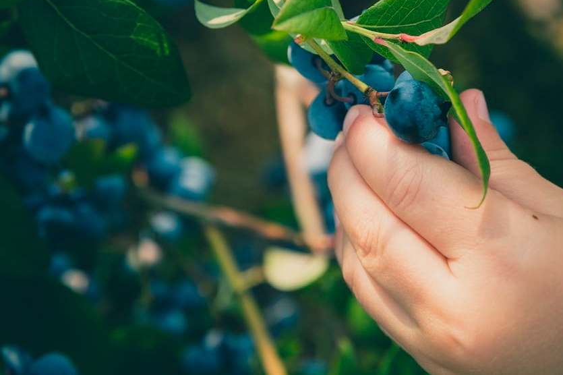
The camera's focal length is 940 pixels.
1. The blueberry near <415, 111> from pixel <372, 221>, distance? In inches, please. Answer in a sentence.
The real-world distance between the blueberry near <415, 111> and pixel <372, 221> is approximately 1.4in.
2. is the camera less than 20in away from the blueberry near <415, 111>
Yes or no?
yes
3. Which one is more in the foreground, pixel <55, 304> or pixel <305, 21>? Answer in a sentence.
Looking at pixel <55, 304> and pixel <305, 21>, the camera sits closer to pixel <305, 21>.
